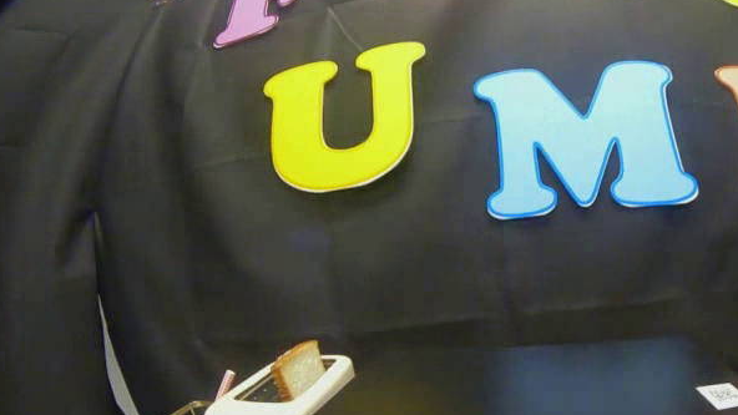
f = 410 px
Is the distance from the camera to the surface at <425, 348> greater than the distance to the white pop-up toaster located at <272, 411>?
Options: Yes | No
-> Yes
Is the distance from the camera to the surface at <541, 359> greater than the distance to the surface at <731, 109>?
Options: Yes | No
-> No
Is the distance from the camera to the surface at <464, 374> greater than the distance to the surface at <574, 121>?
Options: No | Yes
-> No
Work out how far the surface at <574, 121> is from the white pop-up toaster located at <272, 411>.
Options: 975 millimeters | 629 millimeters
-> 629 millimeters
